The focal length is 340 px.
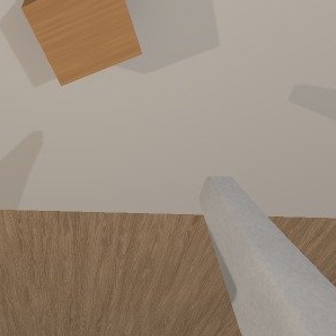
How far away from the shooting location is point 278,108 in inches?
11.87

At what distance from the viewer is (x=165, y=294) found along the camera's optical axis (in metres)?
1.99

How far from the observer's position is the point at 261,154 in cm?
33.3

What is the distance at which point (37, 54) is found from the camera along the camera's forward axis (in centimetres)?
21.8

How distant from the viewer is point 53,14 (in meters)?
0.16

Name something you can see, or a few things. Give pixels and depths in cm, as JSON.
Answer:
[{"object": "block", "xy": [81, 17], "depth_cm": 16.4}]

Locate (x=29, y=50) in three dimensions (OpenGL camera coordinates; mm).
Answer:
(-96, 83, -214)

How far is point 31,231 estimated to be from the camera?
142.6 cm

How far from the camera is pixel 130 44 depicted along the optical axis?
18.2 cm

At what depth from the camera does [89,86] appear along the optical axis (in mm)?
246
